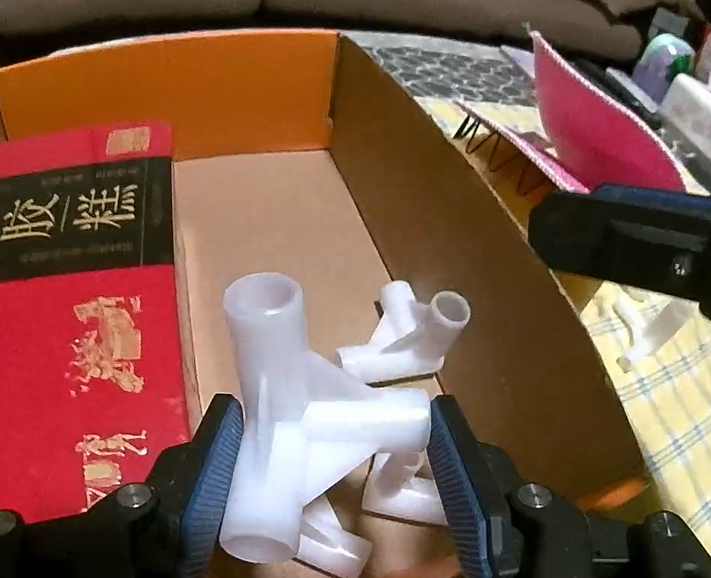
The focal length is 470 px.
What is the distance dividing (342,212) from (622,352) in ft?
0.666

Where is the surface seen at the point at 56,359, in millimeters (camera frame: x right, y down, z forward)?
(-89, 21, 118)

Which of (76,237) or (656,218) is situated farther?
(76,237)

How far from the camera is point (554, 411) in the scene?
0.504 ft

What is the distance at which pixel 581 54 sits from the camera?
1169mm

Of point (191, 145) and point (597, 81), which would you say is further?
point (597, 81)

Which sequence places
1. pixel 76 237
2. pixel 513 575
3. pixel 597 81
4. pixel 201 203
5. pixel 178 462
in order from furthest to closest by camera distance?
pixel 597 81
pixel 201 203
pixel 76 237
pixel 178 462
pixel 513 575

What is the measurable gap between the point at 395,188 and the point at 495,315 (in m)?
0.099

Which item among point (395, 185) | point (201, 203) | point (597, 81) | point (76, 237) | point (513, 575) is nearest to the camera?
point (513, 575)

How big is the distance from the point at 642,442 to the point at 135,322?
26.3 centimetres

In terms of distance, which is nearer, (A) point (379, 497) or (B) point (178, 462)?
(B) point (178, 462)

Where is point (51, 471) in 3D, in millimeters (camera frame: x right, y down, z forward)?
(-80, 49, 98)

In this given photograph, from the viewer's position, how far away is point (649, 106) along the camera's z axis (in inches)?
23.42

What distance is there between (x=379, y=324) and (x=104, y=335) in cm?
13.4

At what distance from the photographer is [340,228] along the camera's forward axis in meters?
0.284

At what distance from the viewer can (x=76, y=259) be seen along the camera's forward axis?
14.3 cm

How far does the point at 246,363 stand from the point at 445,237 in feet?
0.442

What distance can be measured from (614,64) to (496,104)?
1169mm

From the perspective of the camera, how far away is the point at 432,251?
0.738 feet

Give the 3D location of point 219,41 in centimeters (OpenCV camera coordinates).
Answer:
(-8.2, -15.3, 25.1)

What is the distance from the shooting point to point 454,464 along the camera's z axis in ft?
0.297

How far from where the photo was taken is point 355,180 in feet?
0.975

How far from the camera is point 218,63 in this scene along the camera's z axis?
0.859ft
